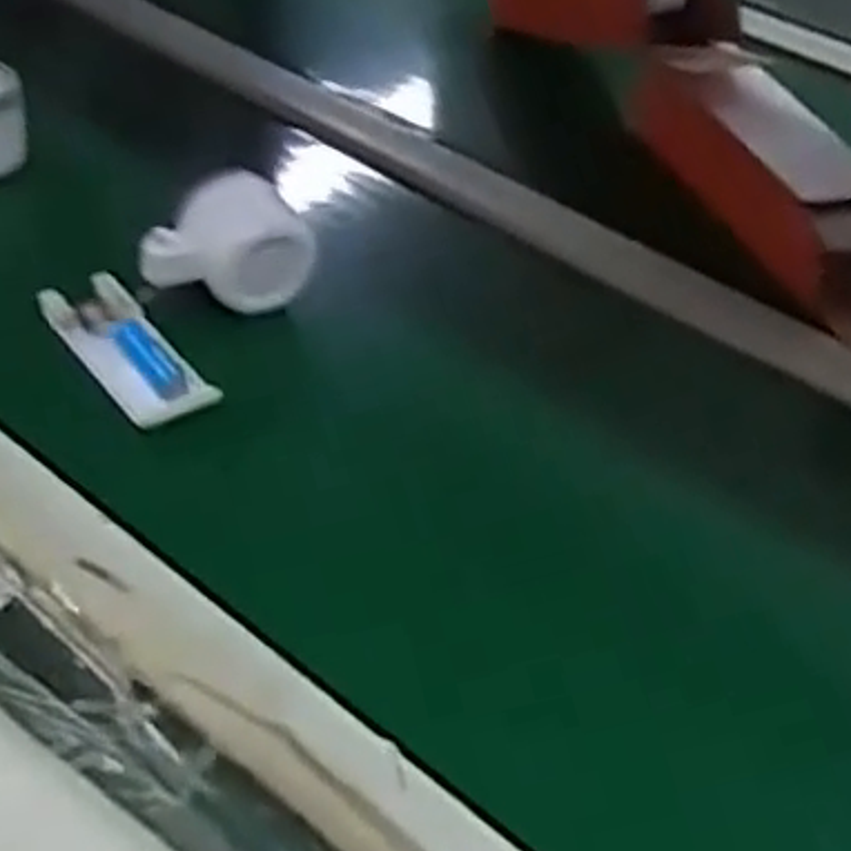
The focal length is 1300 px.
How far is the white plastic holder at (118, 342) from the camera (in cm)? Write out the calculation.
Edges: (51, 289), (174, 421)
Physical span ≈ 8.5 cm
Span in pixels = √((174 − 51)² + (421 − 289)²) = 180 px
Depth = focal length × physical span / span in pixels = 1300 × 8.5 / 180 = 61.4 cm
